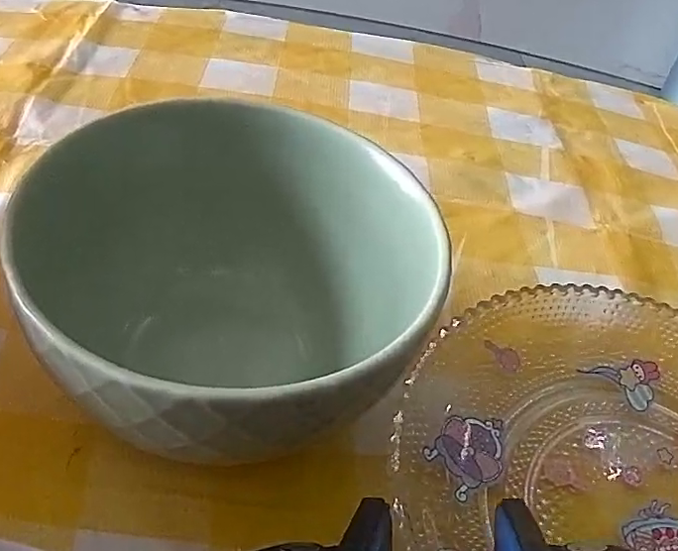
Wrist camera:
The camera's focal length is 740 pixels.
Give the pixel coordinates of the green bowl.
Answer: 225,276
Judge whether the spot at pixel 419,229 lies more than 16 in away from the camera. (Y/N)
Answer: N
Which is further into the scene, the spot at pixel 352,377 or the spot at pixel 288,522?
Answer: The spot at pixel 288,522
